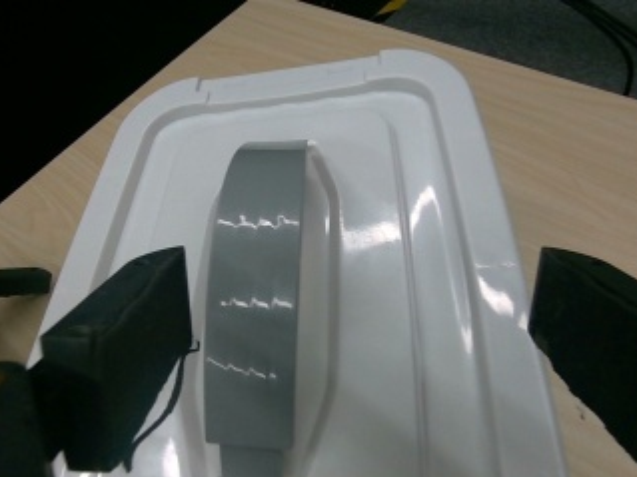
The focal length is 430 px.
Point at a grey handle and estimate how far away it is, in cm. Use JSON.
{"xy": [262, 298], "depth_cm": 11.8}
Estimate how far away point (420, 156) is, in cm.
17.6
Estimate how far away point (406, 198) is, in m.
0.167
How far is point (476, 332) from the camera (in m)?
0.134
